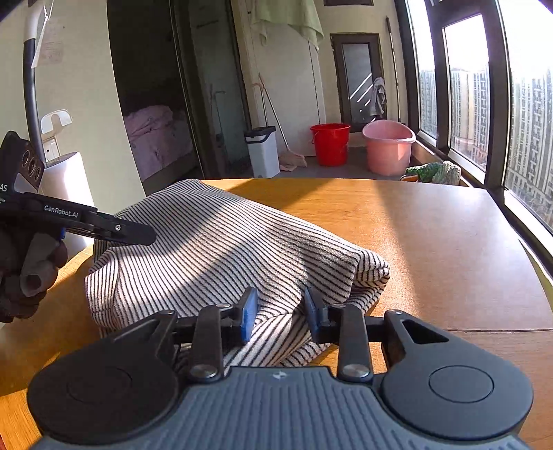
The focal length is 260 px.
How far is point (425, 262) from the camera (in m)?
0.21
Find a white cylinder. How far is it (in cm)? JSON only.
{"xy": [64, 178], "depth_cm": 31.4}
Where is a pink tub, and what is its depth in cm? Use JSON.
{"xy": [381, 150], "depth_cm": 167.4}
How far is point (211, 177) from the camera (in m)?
1.64
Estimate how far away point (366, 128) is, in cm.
185.2
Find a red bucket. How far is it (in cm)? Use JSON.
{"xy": [331, 138], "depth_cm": 191.2}
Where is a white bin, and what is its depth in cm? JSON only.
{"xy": [260, 139], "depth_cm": 178.2}
